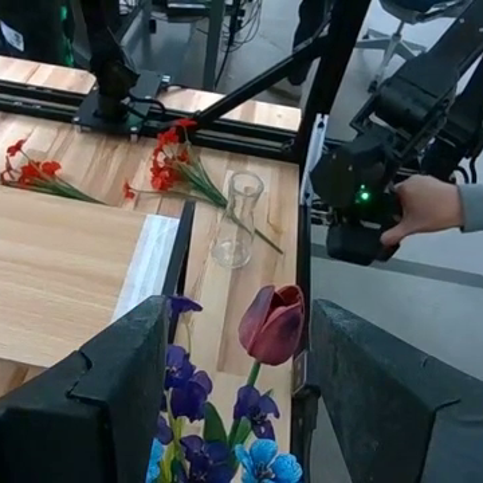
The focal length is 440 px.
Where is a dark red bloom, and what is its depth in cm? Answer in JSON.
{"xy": [273, 321], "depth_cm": 23.5}
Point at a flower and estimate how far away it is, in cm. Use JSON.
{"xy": [281, 464], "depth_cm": 21.1}
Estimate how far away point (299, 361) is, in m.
0.515
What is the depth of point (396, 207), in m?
0.465
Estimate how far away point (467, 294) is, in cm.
175.4
